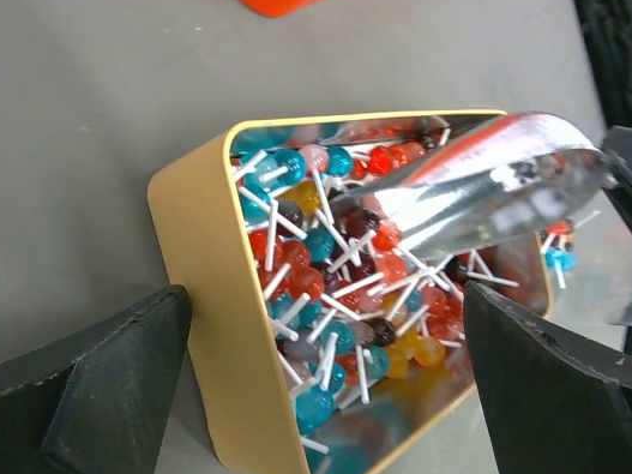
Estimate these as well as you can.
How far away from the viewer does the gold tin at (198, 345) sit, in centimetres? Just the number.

15.4

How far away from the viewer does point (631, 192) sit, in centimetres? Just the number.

17.7

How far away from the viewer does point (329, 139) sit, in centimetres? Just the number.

18.7

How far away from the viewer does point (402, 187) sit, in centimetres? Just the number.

16.6

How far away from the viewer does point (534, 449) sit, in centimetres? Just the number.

9.7

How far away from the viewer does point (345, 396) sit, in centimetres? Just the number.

18.3

